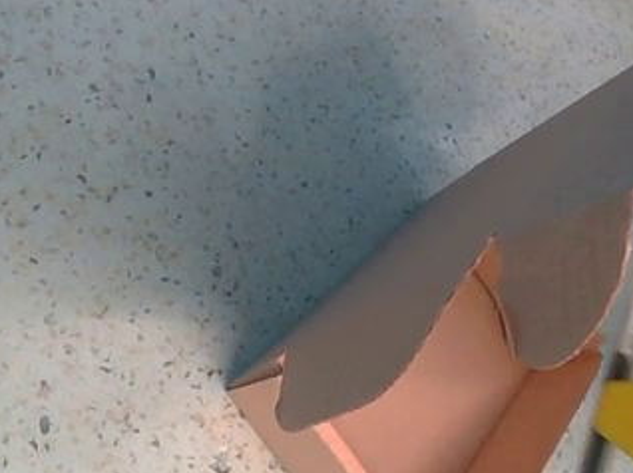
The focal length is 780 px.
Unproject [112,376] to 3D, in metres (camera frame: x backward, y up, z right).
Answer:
(-0.263, -0.047, -0.069)

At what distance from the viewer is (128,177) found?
0.290 meters

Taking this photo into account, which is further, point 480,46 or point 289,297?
point 480,46

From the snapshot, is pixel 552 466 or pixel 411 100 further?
pixel 411 100

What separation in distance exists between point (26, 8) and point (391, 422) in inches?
8.55

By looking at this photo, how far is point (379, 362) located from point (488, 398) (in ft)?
0.631

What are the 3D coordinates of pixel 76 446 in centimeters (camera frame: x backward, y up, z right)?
(-24.9, -6.7, -7.6)

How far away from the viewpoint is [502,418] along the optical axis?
0.363m

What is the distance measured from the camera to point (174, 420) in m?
0.271

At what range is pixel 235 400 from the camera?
0.284 metres

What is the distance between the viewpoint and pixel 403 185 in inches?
14.81

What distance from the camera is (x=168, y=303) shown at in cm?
28.4

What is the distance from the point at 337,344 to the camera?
8.61 inches

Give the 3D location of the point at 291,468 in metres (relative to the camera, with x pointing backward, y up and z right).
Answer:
(-0.284, -0.084, -0.009)

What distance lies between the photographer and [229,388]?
0.284 m

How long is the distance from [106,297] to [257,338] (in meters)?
0.062

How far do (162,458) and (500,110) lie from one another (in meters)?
0.283

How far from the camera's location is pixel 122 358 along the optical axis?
267 mm

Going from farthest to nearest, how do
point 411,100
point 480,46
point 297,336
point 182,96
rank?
point 480,46 → point 411,100 → point 182,96 → point 297,336

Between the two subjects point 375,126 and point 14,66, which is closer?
point 14,66

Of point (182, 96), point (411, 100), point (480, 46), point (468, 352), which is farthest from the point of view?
point (480, 46)

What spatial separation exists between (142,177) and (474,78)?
0.224 m

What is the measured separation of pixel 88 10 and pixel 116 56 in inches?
0.83
